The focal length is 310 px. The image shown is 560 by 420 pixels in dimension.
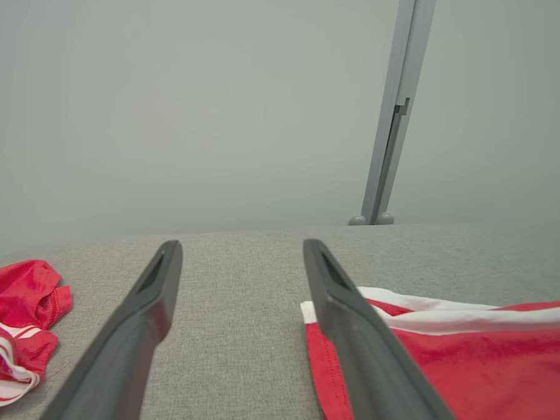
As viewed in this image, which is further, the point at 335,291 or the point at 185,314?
the point at 185,314

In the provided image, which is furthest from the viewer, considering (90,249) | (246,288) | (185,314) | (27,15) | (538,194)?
(538,194)

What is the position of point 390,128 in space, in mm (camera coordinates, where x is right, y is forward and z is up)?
(231, 680, 172)

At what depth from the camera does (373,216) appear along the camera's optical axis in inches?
30.37

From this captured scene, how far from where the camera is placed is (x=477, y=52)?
633 millimetres

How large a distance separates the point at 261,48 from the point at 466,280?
0.494m

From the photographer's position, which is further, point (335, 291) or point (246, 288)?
point (246, 288)

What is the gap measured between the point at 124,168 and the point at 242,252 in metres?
0.407

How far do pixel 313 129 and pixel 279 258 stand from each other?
14.84 inches

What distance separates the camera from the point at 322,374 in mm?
204

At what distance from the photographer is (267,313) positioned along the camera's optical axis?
264 mm

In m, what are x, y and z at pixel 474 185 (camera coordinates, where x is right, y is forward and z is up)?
(0.459, 0.766, 0.057)

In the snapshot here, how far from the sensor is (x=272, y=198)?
27.58 inches

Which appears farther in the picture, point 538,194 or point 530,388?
point 538,194

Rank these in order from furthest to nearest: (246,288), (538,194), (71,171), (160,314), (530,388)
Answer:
(538,194) → (71,171) → (246,288) → (530,388) → (160,314)

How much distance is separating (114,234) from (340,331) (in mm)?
722

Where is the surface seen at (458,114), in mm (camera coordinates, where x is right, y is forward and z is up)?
(373, 684, 200)

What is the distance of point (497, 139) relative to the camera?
2.364ft

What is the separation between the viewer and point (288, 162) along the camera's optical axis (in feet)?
2.197

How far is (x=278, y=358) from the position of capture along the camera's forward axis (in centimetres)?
22.2

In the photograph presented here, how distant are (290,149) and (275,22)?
23.2 cm

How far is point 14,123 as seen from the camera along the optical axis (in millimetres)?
548

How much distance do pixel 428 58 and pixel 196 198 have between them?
0.545 metres
